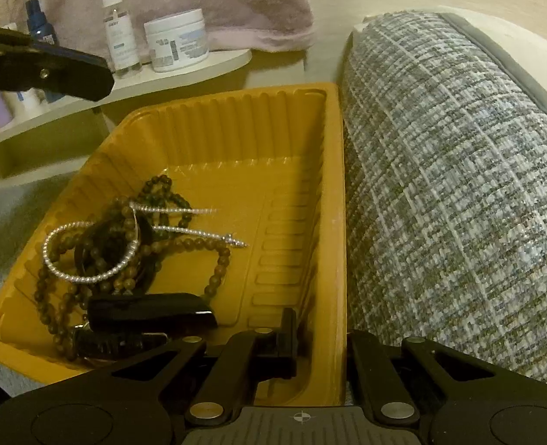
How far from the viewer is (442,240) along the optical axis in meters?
0.118

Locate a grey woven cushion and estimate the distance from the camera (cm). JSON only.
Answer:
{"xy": [476, 207], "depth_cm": 10.9}

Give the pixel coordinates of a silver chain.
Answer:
(198, 233)

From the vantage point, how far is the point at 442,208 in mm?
122

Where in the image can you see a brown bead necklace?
(224, 257)

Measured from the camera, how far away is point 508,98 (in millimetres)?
116

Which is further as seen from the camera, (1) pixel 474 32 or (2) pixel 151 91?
(2) pixel 151 91

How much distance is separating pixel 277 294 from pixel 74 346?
127 millimetres

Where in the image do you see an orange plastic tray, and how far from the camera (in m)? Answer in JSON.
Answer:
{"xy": [232, 133], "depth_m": 0.291}

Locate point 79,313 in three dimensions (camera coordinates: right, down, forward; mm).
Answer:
(-139, 61, 196)

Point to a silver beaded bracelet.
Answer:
[88,272]

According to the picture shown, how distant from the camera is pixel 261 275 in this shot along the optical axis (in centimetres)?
20.7

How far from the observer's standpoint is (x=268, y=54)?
340mm

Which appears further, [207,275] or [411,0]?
[411,0]

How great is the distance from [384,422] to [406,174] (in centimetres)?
11.9

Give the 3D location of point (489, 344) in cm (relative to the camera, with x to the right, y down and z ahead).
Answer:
(7.4, 4.2, 8.9)

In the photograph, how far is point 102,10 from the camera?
0.951 feet

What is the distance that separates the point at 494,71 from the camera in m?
0.126

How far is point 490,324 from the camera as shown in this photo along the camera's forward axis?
0.091 meters

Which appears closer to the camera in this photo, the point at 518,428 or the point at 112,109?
the point at 518,428

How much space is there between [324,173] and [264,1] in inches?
9.46

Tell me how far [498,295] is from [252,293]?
0.463ft

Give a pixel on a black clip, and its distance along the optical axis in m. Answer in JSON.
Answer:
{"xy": [150, 311], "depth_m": 0.163}
